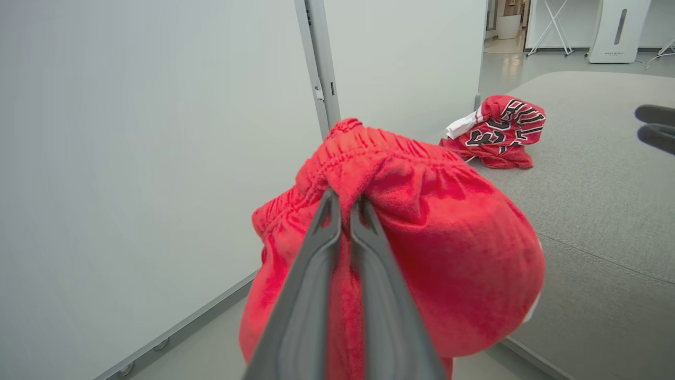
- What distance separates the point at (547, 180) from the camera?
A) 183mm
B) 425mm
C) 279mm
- B)
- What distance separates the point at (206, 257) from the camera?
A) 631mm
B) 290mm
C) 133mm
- A)
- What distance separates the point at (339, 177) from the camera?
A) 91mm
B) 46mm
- A)
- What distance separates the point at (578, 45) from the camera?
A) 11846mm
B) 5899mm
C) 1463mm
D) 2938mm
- D)
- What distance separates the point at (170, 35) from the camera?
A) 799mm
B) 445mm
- B)
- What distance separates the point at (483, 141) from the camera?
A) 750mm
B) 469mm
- B)
